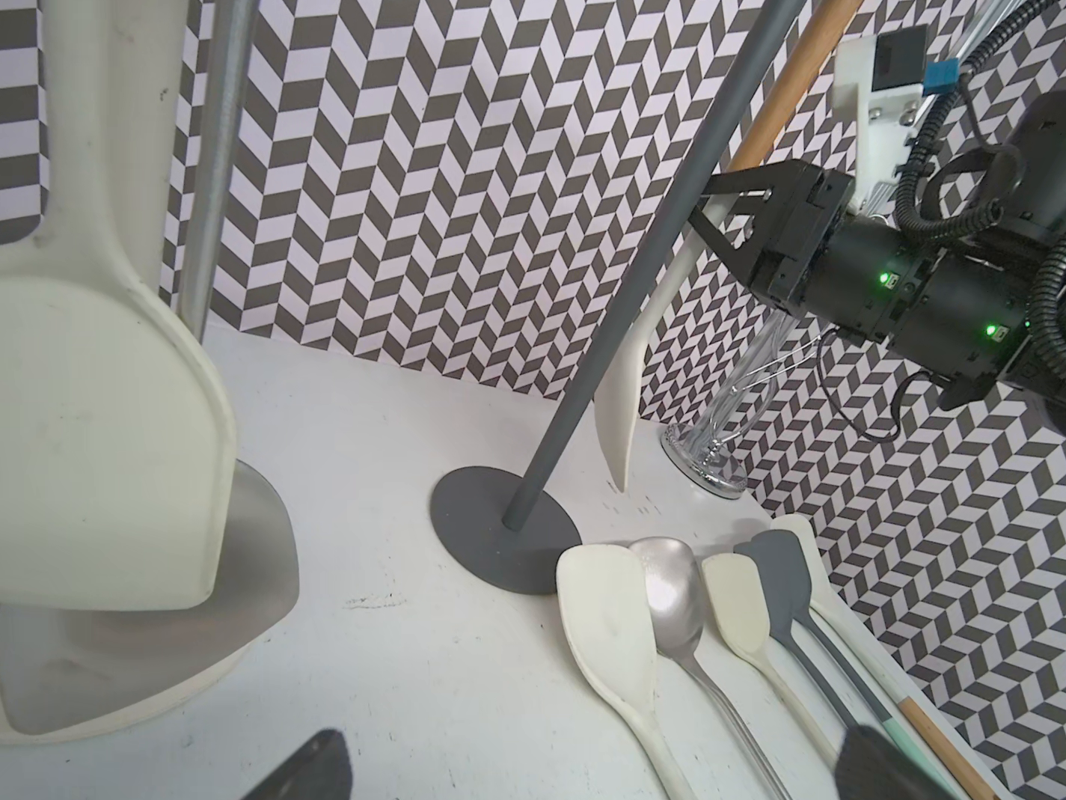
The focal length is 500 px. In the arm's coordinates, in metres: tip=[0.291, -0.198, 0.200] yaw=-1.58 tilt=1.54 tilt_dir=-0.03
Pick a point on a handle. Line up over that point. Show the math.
Handle: pixel (678, 789)
Where the gripper would land: below the picture
Error right in the picture ≈ 0.171 m
Error up in the picture ≈ 0.125 m
Picture right, in the arm's axes = (cos(yaw), sin(yaw)) = (cos(-1.58), sin(-1.58)) = (-0.009, -1.000)
Picture up, in the arm's axes = (-sin(yaw), cos(yaw)) = (1.000, -0.009)
Move = error right * picture right + error up * picture up = 0.171 * (-0.009, -1.000) + 0.125 * (1.000, -0.009) = (0.123, -0.172) m
New position = tip + move = (0.291, -0.198) + (0.123, -0.172) = (0.414, -0.370) m
Length of the move = sqrt(0.123^2 + (-0.172)^2) = 0.211 m
Already lined up (within 0.02 m)? 0.211 >= 0.02, so no
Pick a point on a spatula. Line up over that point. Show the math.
Spatula: pixel (598, 572)
Where the gripper would land: below the picture
Error right in the picture ≈ 0.100 m
Error up in the picture ≈ 0.240 m
Picture right, in the arm's axes = (cos(yaw), sin(yaw)) = (cos(-1.58), sin(-1.58)) = (-0.009, -1.000)
Picture up, in the arm's axes = (-sin(yaw), cos(yaw)) = (1.000, -0.009)
Move = error right * picture right + error up * picture up = 0.100 * (-0.009, -1.000) + 0.240 * (1.000, -0.009) = (0.239, -0.102) m
New position = tip + move = (0.291, -0.198) + (0.239, -0.102) = (0.530, -0.300) m
Length of the move = sqrt(0.239^2 + (-0.102)^2) = 0.260 m
Already lined up (within 0.02 m)? 0.260 >= 0.02, so no
